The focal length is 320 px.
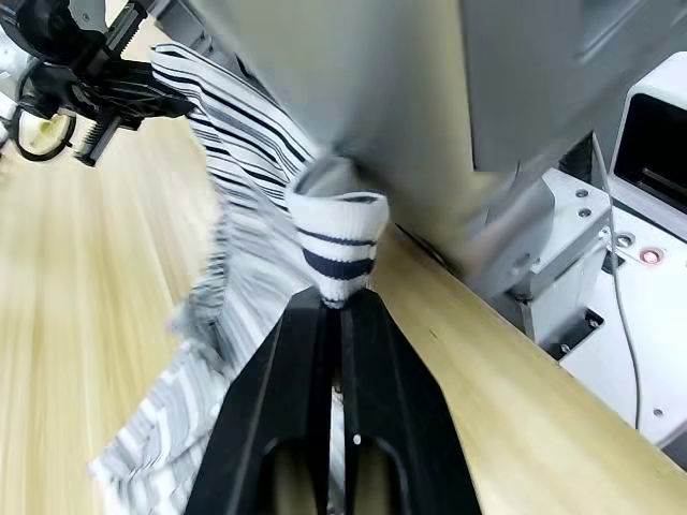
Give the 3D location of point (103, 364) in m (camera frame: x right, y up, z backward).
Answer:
(-0.261, -0.095, -0.348)

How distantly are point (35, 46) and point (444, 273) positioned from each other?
0.323 m

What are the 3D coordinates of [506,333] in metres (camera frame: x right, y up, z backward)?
(0.097, -0.036, -0.199)

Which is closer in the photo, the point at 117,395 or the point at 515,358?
the point at 515,358

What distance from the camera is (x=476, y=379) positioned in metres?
0.196

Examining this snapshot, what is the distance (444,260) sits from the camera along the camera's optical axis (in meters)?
0.235

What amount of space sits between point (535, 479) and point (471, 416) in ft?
0.130

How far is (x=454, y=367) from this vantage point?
0.670 ft

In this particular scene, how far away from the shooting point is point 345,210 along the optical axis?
0.071m

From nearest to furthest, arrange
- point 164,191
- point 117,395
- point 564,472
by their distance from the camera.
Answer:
point 564,472 → point 117,395 → point 164,191

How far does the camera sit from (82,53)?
0.758ft

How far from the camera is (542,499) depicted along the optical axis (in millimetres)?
161

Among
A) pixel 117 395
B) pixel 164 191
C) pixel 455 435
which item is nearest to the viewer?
pixel 455 435

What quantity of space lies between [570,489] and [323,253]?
7.06 inches

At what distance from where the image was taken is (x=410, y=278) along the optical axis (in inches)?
9.55

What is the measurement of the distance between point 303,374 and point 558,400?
0.173 metres

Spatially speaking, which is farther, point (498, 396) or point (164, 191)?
point (164, 191)

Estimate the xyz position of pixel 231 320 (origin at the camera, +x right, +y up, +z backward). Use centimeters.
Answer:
(-9.6, -3.7, -26.8)

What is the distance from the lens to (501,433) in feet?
0.591

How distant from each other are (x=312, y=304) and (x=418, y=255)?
0.185 meters

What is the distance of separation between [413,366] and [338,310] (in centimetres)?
2.2

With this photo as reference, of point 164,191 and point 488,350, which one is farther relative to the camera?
point 164,191

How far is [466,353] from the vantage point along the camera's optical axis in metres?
0.204
